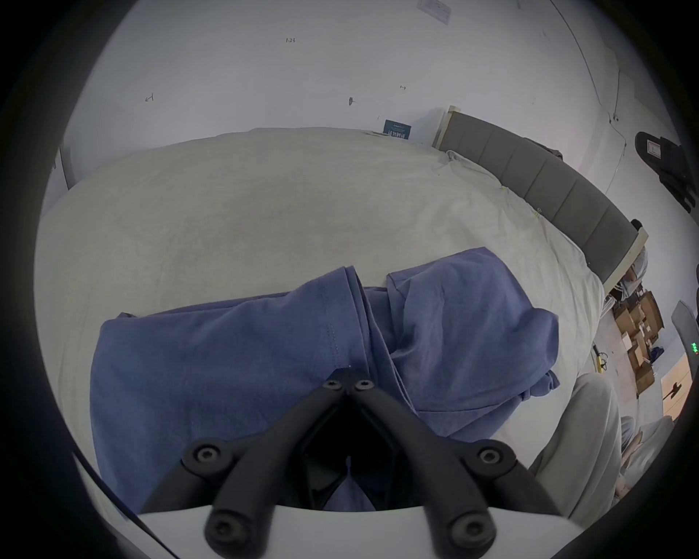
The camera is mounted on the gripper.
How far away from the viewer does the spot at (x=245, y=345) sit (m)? 0.119 m
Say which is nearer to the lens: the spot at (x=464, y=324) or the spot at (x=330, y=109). The spot at (x=464, y=324)
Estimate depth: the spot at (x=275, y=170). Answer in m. 0.334 m
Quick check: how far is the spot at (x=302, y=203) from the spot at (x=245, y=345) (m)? 0.211 m
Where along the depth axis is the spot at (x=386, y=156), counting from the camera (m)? 0.543 m
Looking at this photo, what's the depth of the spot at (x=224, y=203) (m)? 0.238 m
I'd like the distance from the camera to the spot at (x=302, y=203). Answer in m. 0.269 m
